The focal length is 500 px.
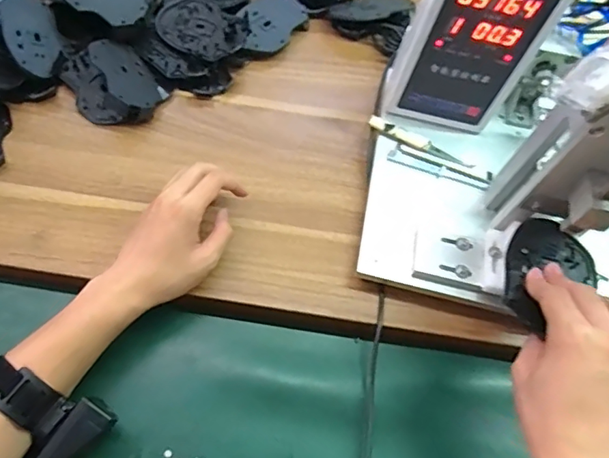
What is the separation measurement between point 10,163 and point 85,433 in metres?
0.295

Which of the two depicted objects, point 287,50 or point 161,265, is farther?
point 287,50

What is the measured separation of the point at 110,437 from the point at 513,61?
1.640 feet

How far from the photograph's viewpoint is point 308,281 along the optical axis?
1.595 feet

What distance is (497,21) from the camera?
1.583ft

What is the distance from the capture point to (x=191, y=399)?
0.434 m

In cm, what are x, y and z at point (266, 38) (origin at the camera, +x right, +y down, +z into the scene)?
(-4.9, -23.0, 62.5)

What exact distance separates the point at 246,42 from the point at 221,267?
0.290 meters

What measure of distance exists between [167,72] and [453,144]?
0.329 metres

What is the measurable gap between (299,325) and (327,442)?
0.355 feet

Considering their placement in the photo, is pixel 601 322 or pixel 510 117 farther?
pixel 510 117

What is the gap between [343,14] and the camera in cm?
67.0

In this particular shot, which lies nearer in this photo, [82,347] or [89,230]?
[82,347]

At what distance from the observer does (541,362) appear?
0.372 metres

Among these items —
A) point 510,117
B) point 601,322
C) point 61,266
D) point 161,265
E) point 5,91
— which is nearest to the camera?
point 601,322

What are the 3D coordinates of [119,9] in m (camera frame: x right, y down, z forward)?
(-0.216, -0.254, 0.571)

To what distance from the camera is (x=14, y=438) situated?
35.1 centimetres

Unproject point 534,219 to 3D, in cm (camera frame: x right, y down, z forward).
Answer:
(19.7, -0.6, 47.5)

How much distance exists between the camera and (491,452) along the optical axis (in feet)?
1.648

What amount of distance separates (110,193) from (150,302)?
0.491 ft

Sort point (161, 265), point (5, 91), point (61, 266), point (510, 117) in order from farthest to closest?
point (510, 117), point (5, 91), point (61, 266), point (161, 265)

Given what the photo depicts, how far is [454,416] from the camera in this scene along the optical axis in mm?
524

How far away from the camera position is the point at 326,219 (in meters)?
0.525
